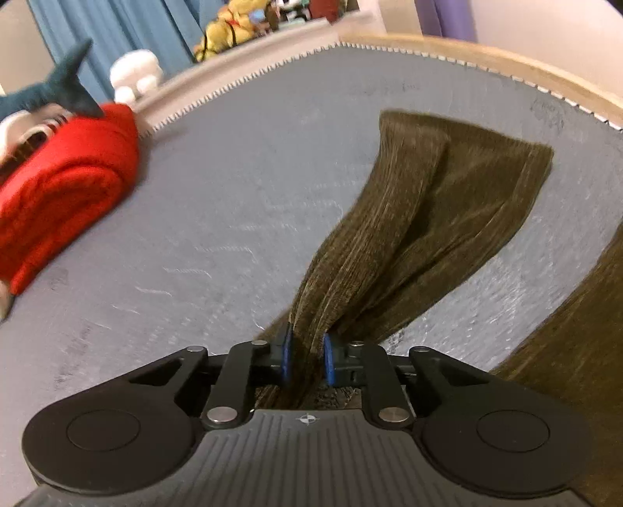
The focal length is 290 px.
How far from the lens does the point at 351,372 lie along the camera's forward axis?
0.279ft

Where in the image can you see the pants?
[421,218]

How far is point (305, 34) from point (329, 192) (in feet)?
3.267

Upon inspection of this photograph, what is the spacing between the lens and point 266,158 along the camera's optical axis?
41.7cm

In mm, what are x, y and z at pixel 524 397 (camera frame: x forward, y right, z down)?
(55, 57, 36)

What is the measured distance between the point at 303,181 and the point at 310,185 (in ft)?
0.050

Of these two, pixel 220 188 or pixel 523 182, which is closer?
pixel 523 182

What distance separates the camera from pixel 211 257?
31.1 cm

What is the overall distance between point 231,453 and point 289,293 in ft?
0.641

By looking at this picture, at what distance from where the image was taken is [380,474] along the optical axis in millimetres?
42

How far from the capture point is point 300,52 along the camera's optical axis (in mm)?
928

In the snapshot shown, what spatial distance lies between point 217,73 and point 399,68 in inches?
28.49

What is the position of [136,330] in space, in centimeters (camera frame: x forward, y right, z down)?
(27.4, -19.2, 7.5)

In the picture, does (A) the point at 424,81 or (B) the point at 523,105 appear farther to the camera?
(A) the point at 424,81

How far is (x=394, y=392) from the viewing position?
0.068 m

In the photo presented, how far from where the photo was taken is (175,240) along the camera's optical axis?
36.2 cm

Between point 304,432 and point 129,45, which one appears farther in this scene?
point 129,45

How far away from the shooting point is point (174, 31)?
1116 millimetres
